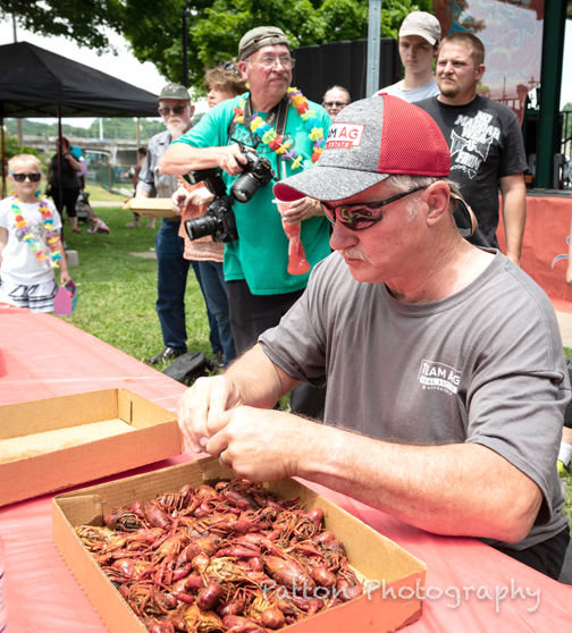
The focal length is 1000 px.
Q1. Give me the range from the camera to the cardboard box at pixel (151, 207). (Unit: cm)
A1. Approximately 392.5 centimeters.

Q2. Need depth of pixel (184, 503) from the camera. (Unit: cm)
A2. Roughly 199.2 centimeters from the viewpoint.

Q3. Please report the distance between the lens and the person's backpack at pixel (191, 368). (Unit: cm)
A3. Estimated at 411.6 centimeters.

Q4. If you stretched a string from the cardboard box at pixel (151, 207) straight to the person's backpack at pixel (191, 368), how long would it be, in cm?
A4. About 68.2 centimeters apart.

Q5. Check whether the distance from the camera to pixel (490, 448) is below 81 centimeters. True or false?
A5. False.

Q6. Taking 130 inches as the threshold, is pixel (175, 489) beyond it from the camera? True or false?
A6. False.

